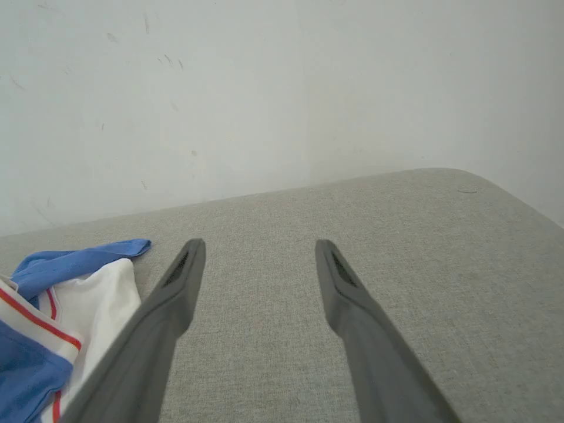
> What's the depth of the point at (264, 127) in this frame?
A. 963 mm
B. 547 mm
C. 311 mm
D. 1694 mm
B.
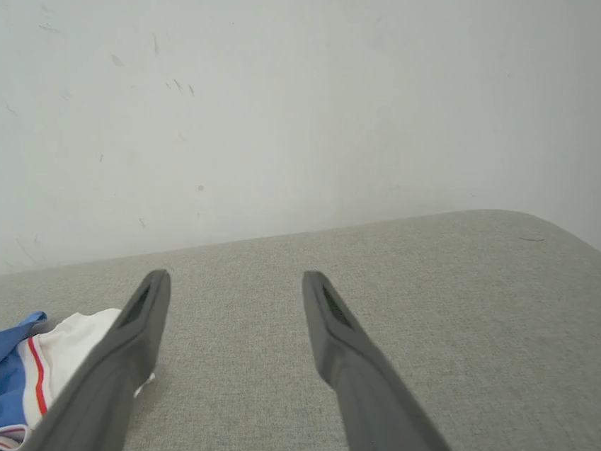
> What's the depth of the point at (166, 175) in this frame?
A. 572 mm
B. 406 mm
A.
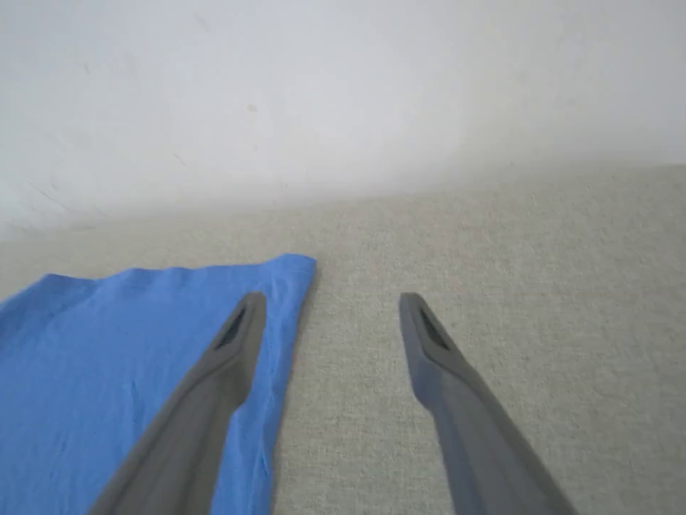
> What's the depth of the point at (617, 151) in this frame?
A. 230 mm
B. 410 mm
B.
